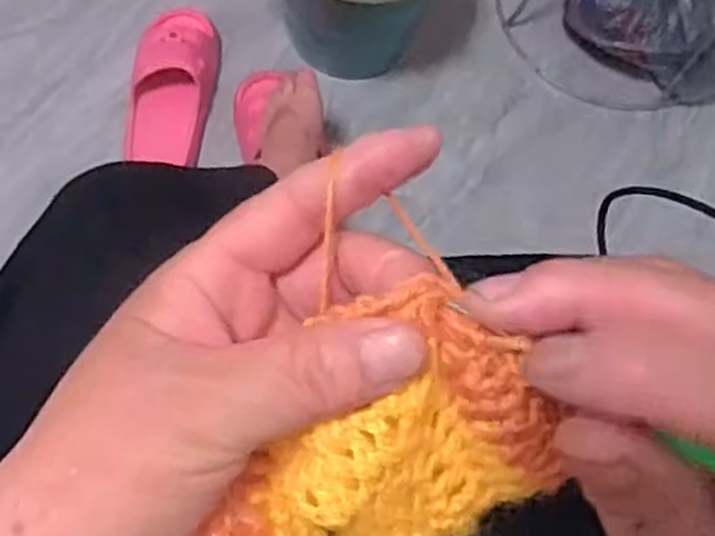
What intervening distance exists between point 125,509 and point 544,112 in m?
1.06

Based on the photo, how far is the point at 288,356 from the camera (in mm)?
190

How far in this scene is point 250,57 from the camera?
114.4 centimetres

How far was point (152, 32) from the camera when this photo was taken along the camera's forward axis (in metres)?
1.08

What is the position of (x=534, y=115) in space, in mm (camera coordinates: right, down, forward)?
(249, -218, 1158)

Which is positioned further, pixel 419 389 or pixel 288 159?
pixel 288 159

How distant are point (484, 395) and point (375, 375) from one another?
2.6cm

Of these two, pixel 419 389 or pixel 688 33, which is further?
pixel 688 33

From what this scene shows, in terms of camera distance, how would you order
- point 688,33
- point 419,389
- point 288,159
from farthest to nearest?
point 688,33 > point 288,159 > point 419,389

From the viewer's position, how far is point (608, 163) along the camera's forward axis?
3.797 feet

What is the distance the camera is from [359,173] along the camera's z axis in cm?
22.1

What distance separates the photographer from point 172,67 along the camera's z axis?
1.03 meters

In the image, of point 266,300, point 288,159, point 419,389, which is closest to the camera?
point 419,389

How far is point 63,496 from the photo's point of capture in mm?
186

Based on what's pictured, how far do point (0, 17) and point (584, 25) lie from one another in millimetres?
837

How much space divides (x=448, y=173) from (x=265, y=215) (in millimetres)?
959

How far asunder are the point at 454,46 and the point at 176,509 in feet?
3.55

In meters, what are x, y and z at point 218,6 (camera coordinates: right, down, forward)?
(-0.206, -0.386, 1.149)

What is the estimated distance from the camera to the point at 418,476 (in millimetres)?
220

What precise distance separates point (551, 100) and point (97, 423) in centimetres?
106.3

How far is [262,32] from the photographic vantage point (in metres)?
1.15

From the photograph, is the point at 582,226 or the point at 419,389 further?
the point at 582,226

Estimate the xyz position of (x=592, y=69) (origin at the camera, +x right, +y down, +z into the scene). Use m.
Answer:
(0.343, -0.293, 1.200)
